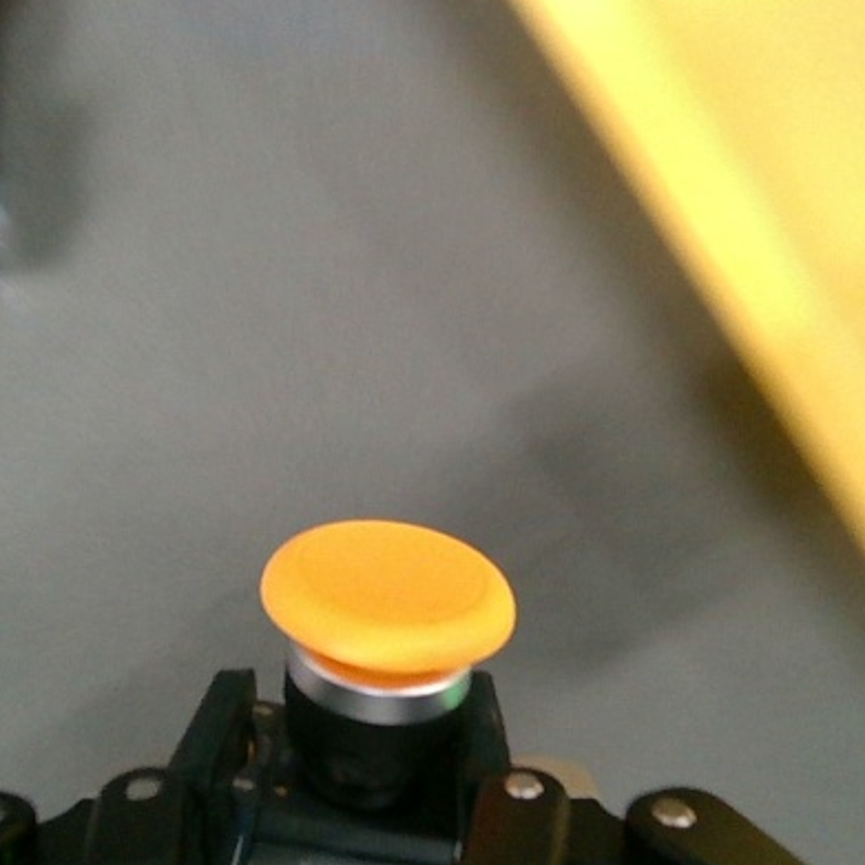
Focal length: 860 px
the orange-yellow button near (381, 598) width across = 37 millimeters
